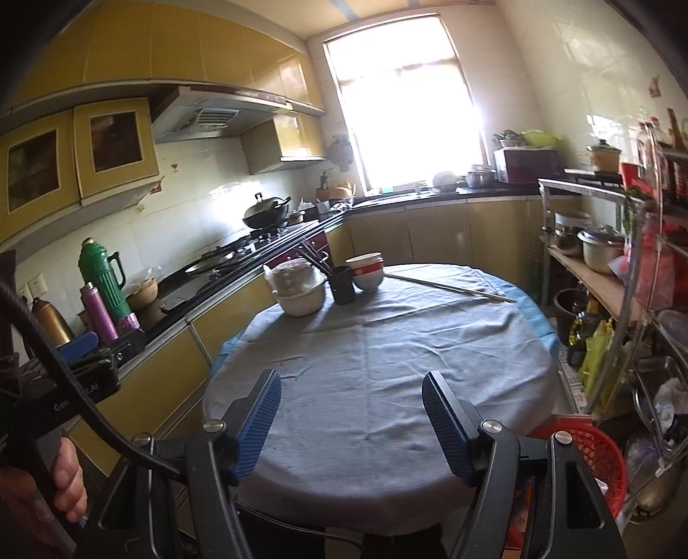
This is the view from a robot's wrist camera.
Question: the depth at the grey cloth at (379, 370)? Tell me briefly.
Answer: Measured from the camera, the grey cloth at (379, 370) is 50.8 cm away.

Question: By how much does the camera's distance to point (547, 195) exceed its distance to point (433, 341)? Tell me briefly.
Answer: Behind point (433, 341), at a greater camera distance, sits point (547, 195), by 27.4 cm.

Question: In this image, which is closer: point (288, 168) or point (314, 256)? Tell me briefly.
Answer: Of the two, point (288, 168) and point (314, 256), the one nearest the camera is point (314, 256).

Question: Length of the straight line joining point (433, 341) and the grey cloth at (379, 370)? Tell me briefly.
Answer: distance from point (433, 341) to the grey cloth at (379, 370) is roughly 13.6 cm

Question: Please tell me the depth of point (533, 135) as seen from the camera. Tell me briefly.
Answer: The distance from the camera to point (533, 135) is 122.4 cm.

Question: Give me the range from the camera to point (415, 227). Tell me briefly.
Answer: Measured from the camera, point (415, 227) is 169.2 cm away.

